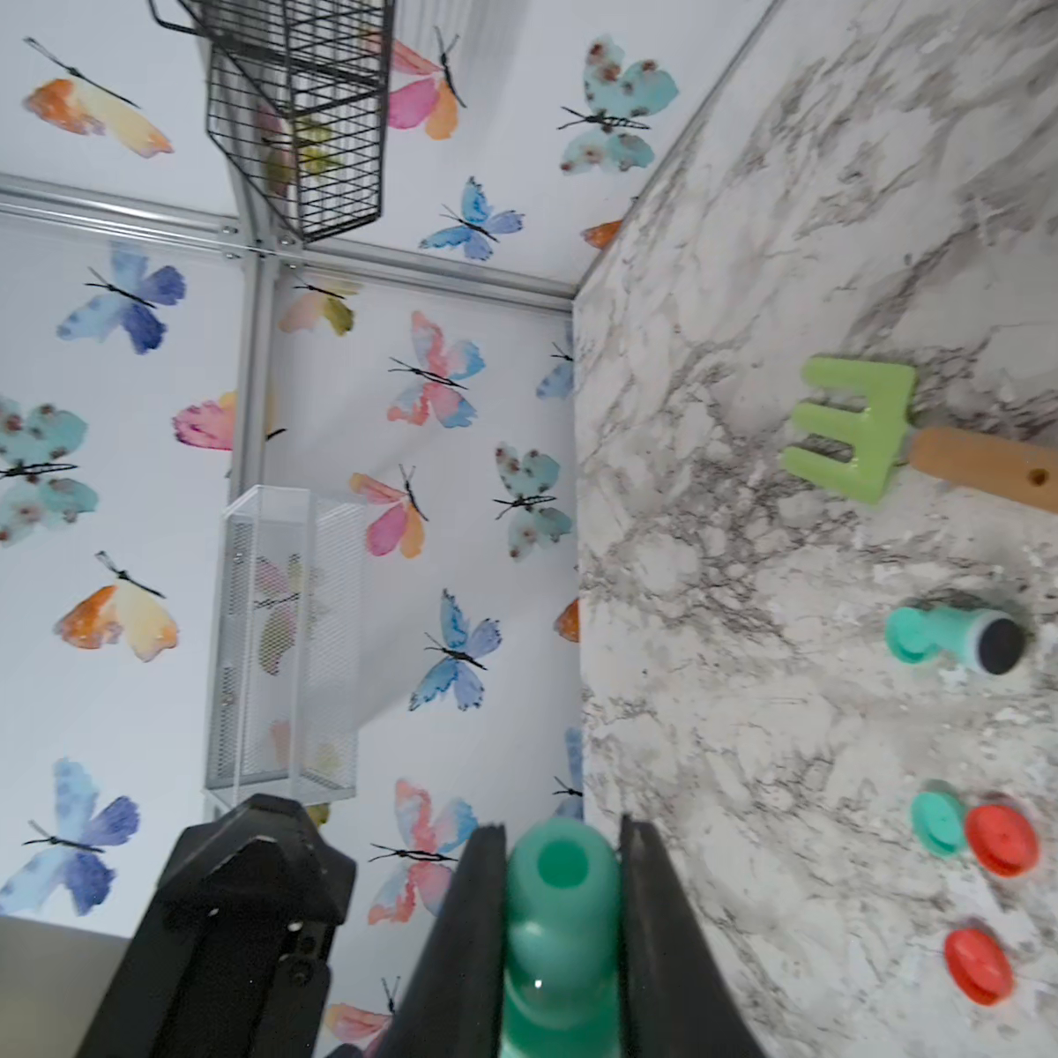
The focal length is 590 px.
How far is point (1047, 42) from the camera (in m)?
0.255
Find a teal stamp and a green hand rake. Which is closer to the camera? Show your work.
Teal stamp: pixel (562, 918), depth ≈ 7.4 cm
Green hand rake: pixel (861, 430), depth ≈ 33.4 cm
Depths: 7.4 < 33.4
Answer: teal stamp
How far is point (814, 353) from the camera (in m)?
0.378
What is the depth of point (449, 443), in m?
0.781
